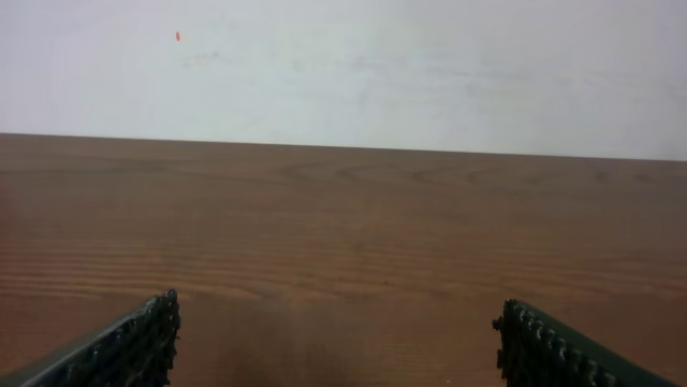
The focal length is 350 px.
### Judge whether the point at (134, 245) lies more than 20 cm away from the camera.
Yes

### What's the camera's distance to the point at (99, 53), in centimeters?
50.9

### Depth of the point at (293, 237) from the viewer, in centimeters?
39.2

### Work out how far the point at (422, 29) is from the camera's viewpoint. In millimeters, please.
539

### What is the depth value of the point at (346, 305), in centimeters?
31.5

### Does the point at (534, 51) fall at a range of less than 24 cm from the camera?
No

